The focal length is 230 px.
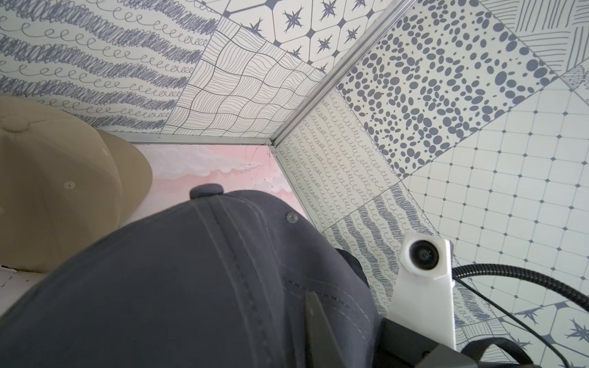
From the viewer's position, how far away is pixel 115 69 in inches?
13.43

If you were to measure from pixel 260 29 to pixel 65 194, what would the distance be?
37.7 cm

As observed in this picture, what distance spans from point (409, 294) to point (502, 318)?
1.795 feet

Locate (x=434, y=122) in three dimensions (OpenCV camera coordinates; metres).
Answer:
(0.341, -0.142, 0.565)

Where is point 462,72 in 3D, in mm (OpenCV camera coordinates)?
(381, -238, 522)

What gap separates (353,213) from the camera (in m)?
0.712

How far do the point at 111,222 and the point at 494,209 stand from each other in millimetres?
715

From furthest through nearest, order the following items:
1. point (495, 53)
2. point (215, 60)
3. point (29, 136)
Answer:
point (495, 53) → point (215, 60) → point (29, 136)

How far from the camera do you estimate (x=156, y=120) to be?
0.466m

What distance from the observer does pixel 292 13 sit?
43.4 cm

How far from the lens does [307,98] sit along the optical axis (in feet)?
2.378

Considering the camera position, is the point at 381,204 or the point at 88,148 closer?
the point at 88,148

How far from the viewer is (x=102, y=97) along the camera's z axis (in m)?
0.366

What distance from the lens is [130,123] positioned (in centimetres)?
44.0

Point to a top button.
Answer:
[206, 190]

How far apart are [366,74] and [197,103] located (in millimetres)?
457

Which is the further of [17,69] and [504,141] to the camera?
[504,141]

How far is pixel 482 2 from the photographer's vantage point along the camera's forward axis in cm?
48.8
